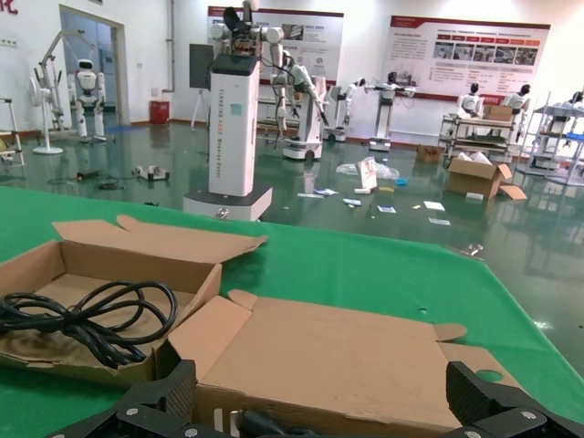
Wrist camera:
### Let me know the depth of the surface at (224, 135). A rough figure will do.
About 253 cm.

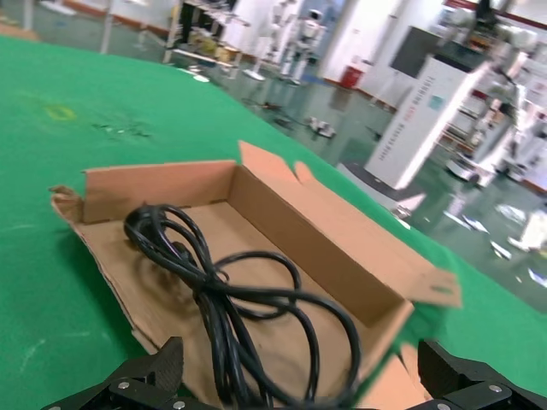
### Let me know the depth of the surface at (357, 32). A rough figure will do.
About 622 cm.

